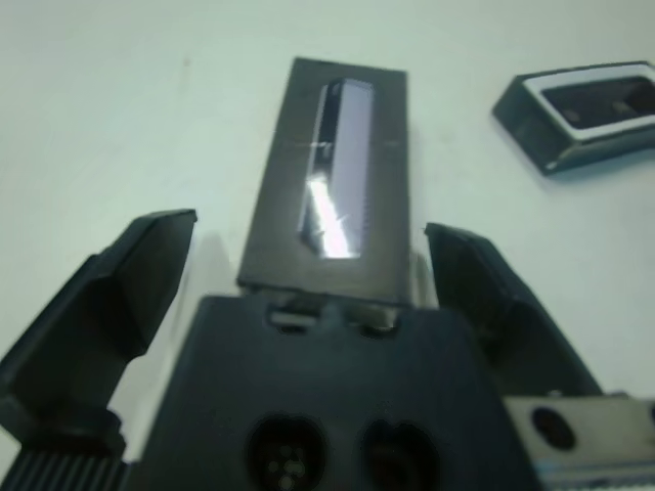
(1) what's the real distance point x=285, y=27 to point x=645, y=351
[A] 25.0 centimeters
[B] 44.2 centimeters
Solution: A
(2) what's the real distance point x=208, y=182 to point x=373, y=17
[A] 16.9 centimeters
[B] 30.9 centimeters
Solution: A
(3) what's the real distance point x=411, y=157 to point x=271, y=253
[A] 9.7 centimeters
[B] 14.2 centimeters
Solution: A
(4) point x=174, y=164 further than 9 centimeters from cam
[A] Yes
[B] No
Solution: A
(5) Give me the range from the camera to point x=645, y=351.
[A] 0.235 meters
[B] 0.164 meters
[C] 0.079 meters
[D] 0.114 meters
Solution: D
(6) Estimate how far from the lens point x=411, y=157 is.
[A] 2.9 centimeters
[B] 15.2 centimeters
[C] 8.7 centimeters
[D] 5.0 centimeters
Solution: B
